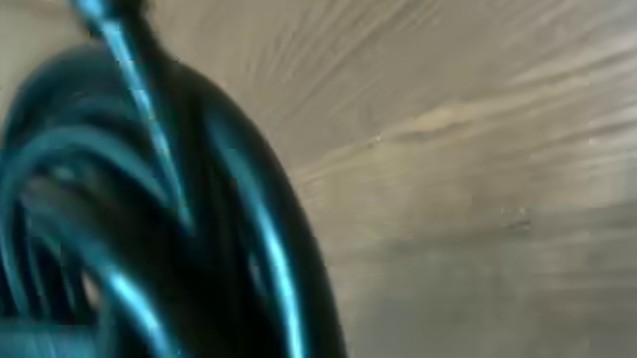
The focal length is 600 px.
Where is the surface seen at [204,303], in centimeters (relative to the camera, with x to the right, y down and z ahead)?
(-1.4, 1.6, 7.4)

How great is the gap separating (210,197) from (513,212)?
0.259m

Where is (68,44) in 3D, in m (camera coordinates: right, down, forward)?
(-0.417, -0.224, 0.974)

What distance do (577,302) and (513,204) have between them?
0.186ft

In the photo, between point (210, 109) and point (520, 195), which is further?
point (520, 195)

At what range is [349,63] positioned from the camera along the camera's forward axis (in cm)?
42.2

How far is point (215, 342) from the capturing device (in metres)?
0.072

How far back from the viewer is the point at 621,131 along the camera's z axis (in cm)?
26.6

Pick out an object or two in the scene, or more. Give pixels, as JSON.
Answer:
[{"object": "cables", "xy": [243, 224]}]

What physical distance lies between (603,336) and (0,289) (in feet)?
0.810

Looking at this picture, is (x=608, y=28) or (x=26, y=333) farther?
(x=608, y=28)

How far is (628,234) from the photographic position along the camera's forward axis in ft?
0.860

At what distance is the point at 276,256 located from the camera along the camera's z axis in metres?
0.073

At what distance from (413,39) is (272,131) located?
17.1 cm

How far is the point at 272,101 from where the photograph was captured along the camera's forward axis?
505 millimetres

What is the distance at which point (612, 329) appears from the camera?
0.267 meters

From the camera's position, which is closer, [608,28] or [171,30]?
[608,28]

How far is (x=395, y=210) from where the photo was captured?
1.243ft
